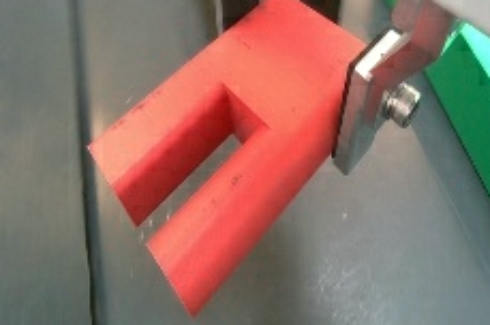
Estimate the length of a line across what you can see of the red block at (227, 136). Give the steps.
Actual span: about 6.4 cm
Endpoints: (166, 84), (295, 193)
Span in pixels = sqrt((295 - 166)^2 + (193 - 84)^2) = 169 px
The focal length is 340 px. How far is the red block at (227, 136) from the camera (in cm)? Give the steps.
Depth = focal length * actual span / span in pixels = 340 * 6.4 / 169 = 12.9 cm
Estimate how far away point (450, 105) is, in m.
0.265
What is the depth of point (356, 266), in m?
0.224
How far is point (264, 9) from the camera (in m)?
0.164
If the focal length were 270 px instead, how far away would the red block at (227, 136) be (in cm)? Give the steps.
Depth = focal length * actual span / span in pixels = 270 * 6.4 / 169 = 10.2 cm
